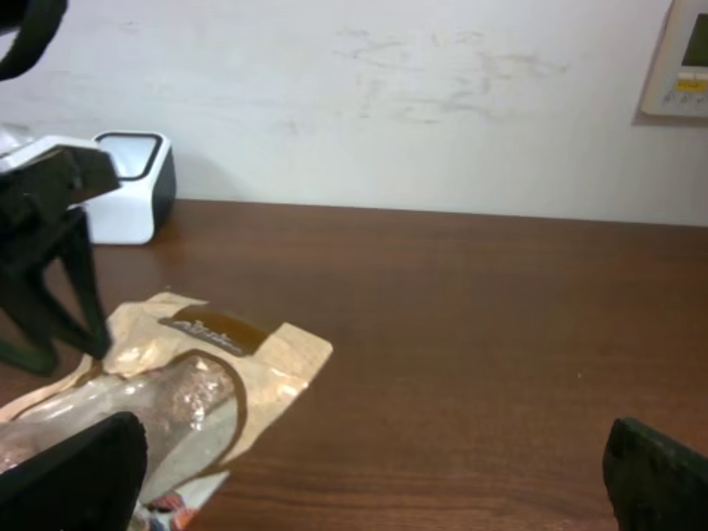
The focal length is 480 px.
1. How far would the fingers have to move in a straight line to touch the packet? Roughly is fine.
236 millimetres
